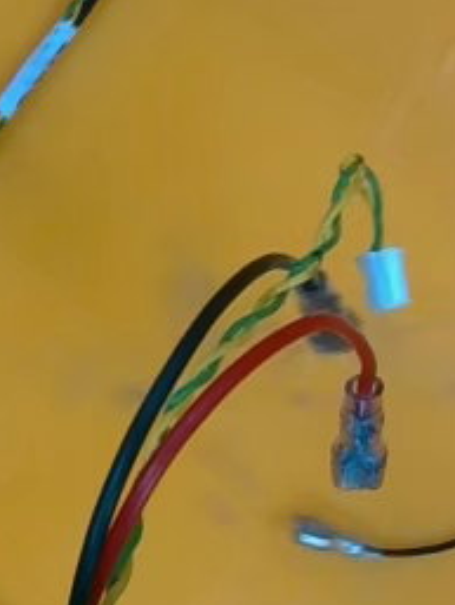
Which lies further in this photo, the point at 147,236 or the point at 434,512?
the point at 434,512

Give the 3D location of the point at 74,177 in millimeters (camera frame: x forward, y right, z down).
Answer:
(208, -34, -28)

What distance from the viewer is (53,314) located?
0.706ft

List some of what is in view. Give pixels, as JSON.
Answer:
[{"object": "cable", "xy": [170, 446]}]

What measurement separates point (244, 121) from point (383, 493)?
0.095m

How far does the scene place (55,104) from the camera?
8.03 inches

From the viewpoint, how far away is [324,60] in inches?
8.09

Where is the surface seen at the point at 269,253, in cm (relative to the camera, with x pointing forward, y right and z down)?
(21.5, 0.9, -1.1)

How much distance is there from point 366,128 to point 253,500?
0.091 metres

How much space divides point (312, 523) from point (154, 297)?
0.226 feet

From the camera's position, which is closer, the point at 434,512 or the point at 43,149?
the point at 43,149

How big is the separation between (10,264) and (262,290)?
5.8 cm

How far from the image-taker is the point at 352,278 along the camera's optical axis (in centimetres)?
21.7

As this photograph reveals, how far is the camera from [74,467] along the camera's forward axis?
0.225 m

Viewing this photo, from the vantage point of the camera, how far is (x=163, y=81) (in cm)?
20.4

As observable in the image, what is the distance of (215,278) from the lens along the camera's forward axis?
0.215 m

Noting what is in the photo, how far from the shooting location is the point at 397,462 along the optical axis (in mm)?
229
